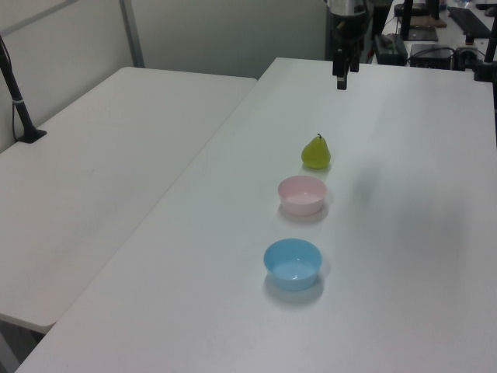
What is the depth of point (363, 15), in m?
1.02
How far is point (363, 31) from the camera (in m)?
1.03
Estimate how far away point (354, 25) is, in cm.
101.2
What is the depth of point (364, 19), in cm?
101.5
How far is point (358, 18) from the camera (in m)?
1.01
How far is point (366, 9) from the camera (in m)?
1.00
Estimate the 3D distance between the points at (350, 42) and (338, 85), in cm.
9.9
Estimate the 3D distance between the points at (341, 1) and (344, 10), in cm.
2.0
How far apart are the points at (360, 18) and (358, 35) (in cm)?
3.5
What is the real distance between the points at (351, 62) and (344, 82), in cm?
4.7
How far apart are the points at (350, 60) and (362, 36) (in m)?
0.06
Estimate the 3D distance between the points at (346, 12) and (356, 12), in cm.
2.1
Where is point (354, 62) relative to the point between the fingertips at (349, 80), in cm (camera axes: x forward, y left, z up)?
1.2, -1.6, 4.6
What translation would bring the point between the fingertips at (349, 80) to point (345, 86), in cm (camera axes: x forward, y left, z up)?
-4.2, 1.8, -2.4
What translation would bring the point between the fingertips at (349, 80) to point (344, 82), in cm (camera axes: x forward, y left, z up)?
-5.0, 2.1, -1.6
